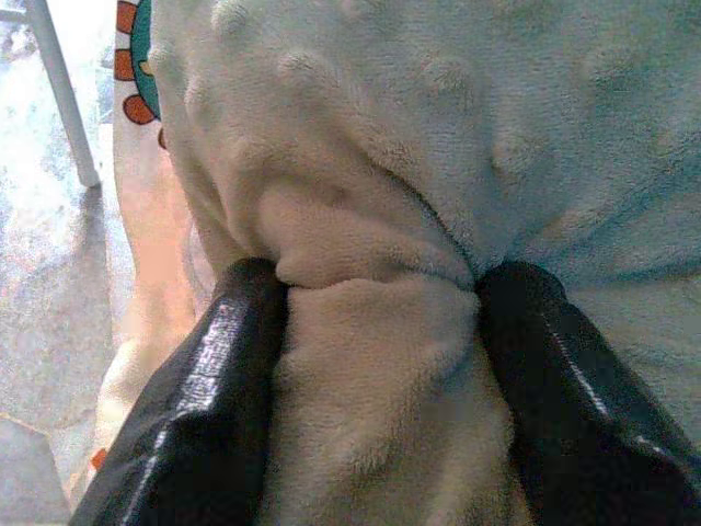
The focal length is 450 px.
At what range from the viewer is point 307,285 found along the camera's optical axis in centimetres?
8.3

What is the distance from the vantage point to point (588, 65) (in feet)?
0.243

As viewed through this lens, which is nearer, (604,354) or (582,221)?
(604,354)

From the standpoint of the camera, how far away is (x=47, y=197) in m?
0.564

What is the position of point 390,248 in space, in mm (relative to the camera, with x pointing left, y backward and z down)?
(-6, -78, -3)

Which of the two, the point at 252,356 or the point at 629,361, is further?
the point at 629,361

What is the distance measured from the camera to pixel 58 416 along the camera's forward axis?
1.448 ft

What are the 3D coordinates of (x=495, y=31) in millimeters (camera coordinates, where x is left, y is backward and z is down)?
(-23, -74, -39)

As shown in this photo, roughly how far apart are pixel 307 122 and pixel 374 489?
0.060 metres

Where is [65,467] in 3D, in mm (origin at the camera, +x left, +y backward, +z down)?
(276, -422, 193)

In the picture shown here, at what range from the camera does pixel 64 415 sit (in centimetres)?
44.1

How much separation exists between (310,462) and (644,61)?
0.272ft

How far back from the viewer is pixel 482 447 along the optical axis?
0.069 metres

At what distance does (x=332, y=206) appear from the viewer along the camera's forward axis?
82 mm

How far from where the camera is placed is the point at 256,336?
73mm

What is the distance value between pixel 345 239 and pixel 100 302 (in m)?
0.500

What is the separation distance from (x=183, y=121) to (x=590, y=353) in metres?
0.089

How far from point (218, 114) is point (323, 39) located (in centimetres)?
2.5

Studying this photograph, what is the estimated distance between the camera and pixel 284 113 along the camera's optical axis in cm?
7.9

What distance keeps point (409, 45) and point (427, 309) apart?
4.4cm
